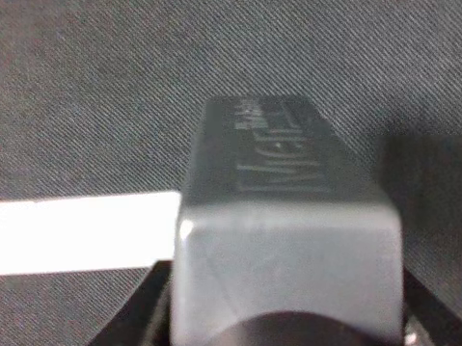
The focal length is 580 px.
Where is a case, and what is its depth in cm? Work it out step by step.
Pixel: (277, 256)
Edge pixels: (176, 238), (400, 238)
Size in the image = 400 − 176 = 224 px
True size ≈ 3.6 cm
Distance = focal length × true size / size in the image = 580 × 3.6 / 224 = 9.3 cm
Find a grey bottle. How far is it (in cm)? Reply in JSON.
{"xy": [286, 209], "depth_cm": 9.4}
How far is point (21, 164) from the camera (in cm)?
29.8
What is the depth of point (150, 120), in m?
0.289
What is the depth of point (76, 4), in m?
0.280
